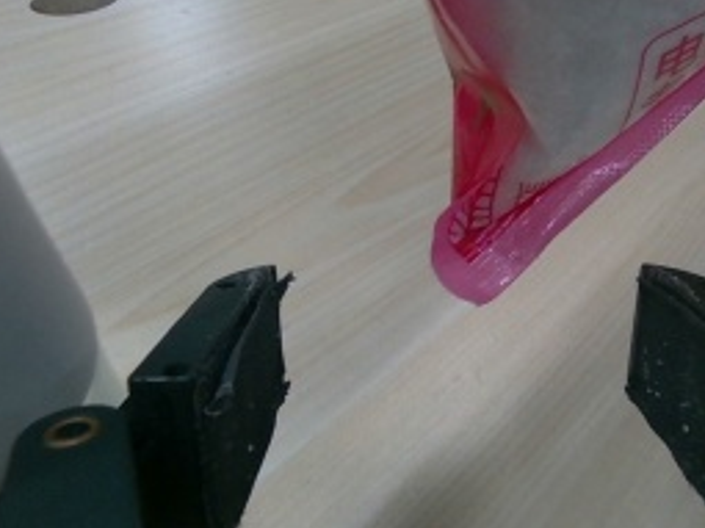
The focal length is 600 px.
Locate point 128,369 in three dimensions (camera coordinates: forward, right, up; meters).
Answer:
(0.172, -0.061, -0.029)

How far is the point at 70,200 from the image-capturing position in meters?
0.229

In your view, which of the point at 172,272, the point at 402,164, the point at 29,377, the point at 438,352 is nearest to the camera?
the point at 29,377

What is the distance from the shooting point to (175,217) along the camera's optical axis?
220 mm

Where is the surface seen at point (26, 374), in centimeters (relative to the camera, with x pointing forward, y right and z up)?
(6.7, -3.5, -1.2)

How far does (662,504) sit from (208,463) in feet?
0.382

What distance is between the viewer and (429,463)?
14.7 cm

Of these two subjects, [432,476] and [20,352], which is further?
[432,476]

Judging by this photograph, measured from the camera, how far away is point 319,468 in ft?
0.485

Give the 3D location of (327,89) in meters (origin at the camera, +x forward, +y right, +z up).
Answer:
(0.284, -0.011, 0.082)

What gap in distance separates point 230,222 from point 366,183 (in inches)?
2.06

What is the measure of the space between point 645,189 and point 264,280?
184 millimetres

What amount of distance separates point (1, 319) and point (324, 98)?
22.7 cm

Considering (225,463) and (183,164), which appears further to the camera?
(183,164)

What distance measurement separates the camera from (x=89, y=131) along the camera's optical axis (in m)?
0.263

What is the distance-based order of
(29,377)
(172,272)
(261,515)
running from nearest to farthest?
(29,377)
(261,515)
(172,272)

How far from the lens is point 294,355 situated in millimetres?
173

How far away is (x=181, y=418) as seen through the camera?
0.225ft

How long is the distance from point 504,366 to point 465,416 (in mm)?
20

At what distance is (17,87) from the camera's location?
293 millimetres

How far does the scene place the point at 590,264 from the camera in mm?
195

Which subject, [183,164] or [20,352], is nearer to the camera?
[20,352]

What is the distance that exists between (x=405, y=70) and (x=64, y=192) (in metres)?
0.163
